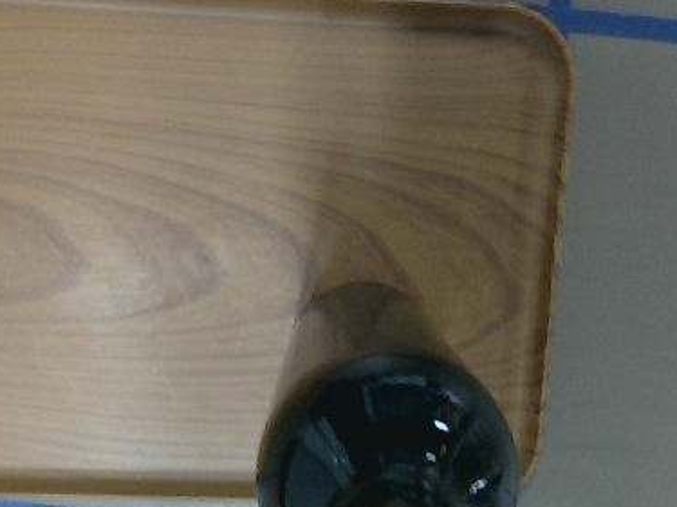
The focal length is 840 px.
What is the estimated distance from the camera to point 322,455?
21.1 centimetres

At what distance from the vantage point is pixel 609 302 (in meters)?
0.38

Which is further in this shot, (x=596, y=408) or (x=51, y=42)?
(x=596, y=408)

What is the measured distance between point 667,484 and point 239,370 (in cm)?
21.1

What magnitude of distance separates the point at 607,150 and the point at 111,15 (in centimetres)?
22.0

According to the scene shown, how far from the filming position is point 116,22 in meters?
0.36

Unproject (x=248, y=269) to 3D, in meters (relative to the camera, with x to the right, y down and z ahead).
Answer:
(-0.040, 0.007, 0.372)

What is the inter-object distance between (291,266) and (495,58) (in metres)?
0.13

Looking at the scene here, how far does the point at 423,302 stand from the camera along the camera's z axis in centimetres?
37.3

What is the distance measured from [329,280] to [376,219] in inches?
1.35

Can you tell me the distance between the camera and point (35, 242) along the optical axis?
1.211 feet

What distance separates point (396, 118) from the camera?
36.6 centimetres

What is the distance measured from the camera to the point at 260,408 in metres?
0.38

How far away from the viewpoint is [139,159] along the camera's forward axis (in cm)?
36.6

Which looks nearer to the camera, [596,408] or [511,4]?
[511,4]

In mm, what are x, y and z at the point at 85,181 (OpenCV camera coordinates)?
(-108, -31, 367)

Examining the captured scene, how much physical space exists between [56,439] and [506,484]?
9.19 inches

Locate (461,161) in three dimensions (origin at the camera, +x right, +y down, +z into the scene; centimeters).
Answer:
(5.4, -4.0, 36.8)

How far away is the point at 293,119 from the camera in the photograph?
1.198 ft
